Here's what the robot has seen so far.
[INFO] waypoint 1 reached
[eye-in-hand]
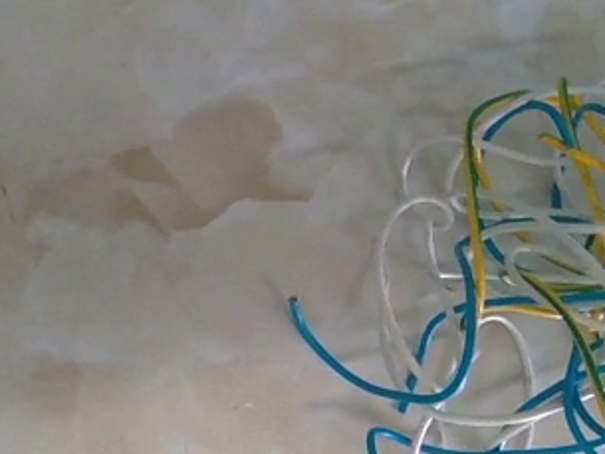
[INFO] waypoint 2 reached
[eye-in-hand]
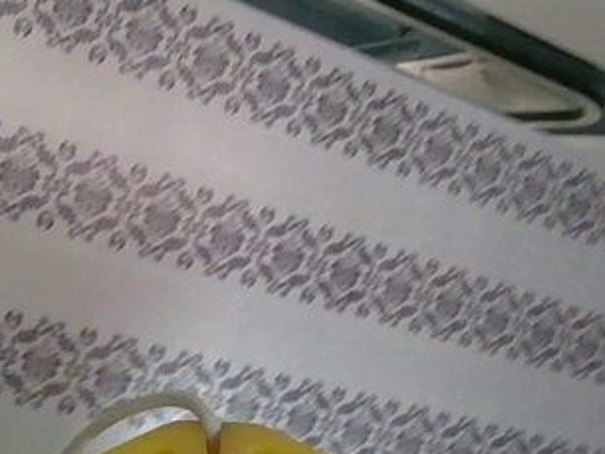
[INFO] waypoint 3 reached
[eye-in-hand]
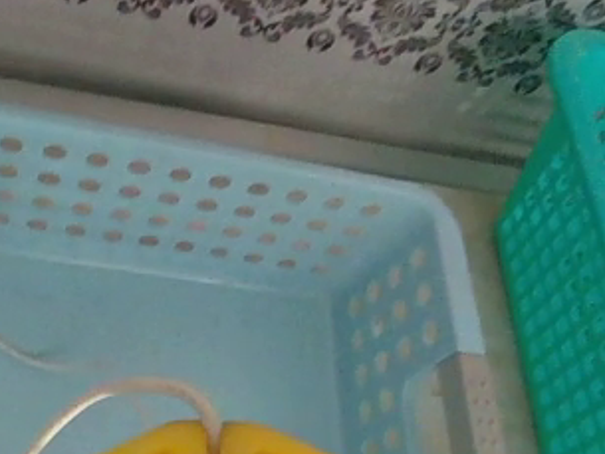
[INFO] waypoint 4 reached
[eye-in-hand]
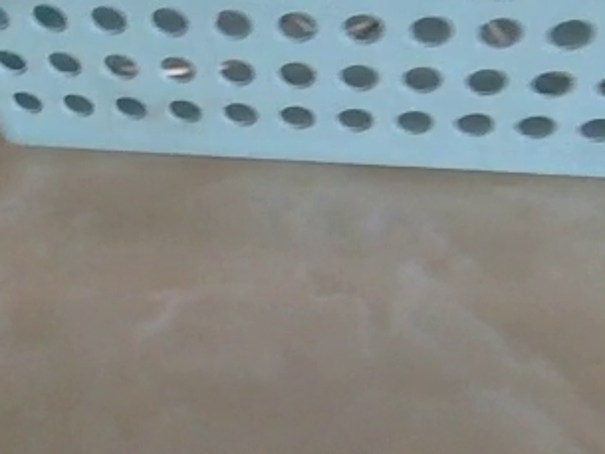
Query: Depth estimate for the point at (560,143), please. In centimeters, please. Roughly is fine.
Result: ~21 centimetres.
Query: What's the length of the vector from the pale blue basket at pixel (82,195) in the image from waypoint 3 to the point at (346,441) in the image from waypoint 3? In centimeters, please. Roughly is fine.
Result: ~14 centimetres.
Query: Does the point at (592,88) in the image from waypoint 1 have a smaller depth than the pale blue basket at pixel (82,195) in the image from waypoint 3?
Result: Yep.
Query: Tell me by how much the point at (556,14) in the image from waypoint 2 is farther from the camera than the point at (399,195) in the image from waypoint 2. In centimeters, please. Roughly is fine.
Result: ~249 centimetres.
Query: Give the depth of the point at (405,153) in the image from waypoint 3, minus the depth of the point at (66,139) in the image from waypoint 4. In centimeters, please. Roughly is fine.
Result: 23 centimetres.
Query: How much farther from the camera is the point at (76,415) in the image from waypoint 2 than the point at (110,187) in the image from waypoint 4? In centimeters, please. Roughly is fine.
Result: 39 centimetres.
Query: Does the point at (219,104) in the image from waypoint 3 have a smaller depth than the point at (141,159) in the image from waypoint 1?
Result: Nope.
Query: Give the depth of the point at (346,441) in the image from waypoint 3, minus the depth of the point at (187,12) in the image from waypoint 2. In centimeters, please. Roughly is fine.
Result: -29 centimetres.
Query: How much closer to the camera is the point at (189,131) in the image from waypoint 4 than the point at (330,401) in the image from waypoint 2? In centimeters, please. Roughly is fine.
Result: 50 centimetres.
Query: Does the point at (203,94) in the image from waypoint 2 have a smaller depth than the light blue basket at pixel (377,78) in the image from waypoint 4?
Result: Nope.
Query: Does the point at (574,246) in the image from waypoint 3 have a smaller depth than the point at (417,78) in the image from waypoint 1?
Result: Nope.
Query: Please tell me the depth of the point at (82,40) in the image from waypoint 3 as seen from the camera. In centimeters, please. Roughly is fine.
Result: ~36 centimetres.
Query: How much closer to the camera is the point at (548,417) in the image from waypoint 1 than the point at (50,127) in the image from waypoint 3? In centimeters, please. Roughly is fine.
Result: 4 centimetres.
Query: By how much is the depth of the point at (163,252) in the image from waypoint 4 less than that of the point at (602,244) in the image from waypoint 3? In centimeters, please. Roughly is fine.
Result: 9 centimetres.
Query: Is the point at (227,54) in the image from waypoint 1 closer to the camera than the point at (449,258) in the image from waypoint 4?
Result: Yep.
